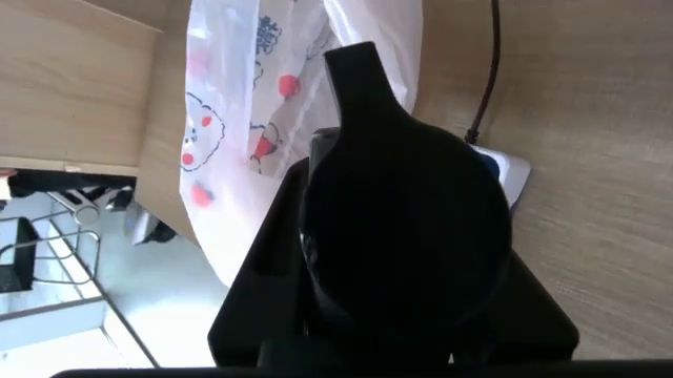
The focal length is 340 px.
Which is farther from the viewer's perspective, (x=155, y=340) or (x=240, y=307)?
(x=155, y=340)

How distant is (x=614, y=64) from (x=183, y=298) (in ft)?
6.644

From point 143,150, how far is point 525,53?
655mm

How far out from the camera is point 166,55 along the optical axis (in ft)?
2.056

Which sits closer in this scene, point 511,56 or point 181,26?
point 511,56

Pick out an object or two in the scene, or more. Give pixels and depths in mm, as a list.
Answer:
- bag [242, 125]: 353 mm
- scanner [508, 171]: 221 mm

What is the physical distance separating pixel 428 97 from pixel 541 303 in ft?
0.853

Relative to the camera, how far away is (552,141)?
246mm

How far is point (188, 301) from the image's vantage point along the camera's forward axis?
181.0 cm

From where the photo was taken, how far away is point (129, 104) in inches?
24.84

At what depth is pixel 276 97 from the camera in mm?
383

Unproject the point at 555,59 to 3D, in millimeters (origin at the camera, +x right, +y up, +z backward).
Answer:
(161, 94, -247)

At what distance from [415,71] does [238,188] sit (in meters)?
0.219

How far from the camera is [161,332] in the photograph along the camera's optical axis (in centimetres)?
196.1

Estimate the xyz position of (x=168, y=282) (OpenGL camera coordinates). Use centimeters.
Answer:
(-94.7, -54.2, -195.0)

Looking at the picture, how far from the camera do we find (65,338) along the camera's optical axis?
2285 millimetres

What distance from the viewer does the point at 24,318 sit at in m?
2.084

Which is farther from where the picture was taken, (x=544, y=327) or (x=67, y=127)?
(x=67, y=127)
